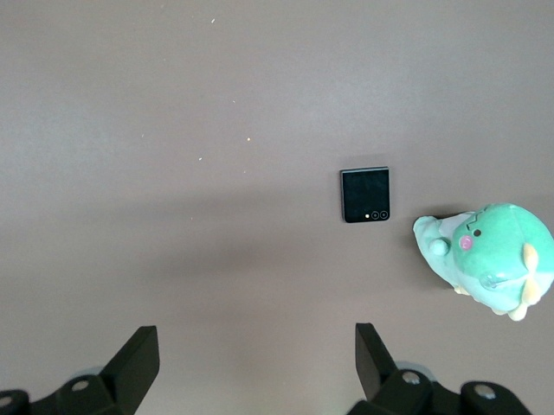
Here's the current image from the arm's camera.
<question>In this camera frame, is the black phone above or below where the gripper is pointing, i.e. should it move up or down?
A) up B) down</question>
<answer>A</answer>
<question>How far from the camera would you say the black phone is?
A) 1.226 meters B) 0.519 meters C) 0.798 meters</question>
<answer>B</answer>
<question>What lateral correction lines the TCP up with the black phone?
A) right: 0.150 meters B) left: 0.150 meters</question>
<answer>A</answer>
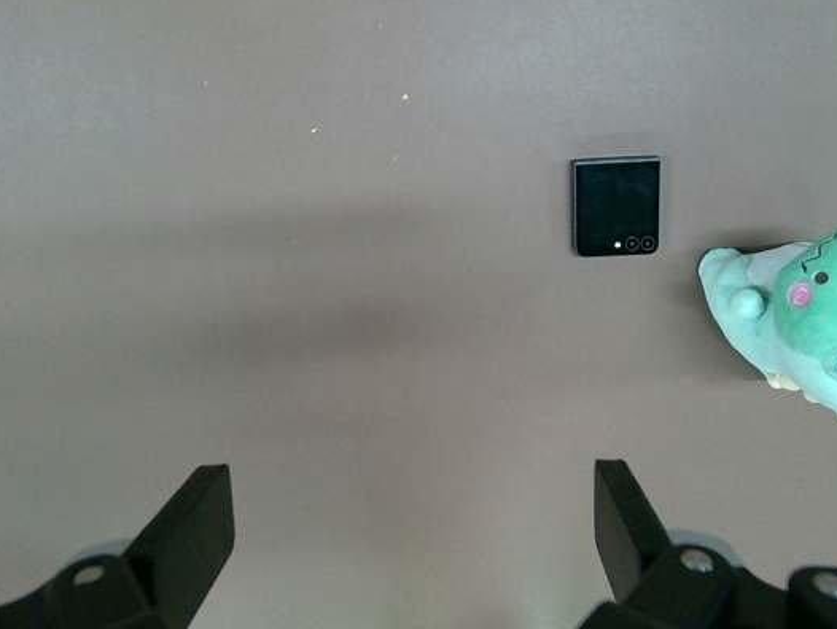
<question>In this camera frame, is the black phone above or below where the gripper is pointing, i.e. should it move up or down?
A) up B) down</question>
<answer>A</answer>
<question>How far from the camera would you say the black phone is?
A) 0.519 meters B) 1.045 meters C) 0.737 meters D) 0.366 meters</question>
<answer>A</answer>
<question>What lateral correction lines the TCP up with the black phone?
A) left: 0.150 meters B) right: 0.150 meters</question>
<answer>B</answer>
